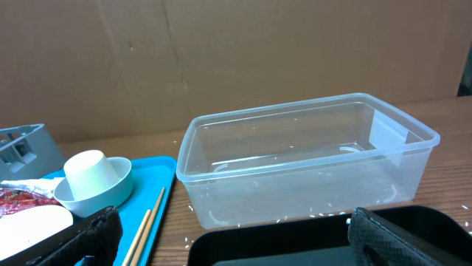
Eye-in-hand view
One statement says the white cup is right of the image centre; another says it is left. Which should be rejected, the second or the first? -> The first.
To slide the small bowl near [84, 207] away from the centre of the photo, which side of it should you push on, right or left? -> Right.
